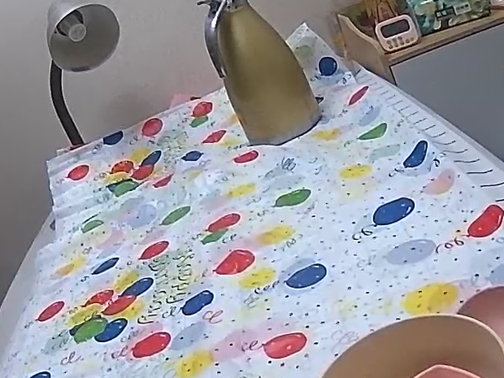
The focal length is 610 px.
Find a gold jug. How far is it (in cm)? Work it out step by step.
Location: (272, 99)
Edge pixels: (222, 78), (289, 47)
Size in the image = √((289 − 222)² + (78 − 47)²) = 74 px
Real size ≈ 12.3 cm
Distance = focal length × real size ÷ size in the image = 610 × 12.3 ÷ 74 = 101.4 cm
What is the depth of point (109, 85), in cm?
131.0
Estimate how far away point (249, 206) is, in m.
0.839
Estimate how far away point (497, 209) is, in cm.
59.8
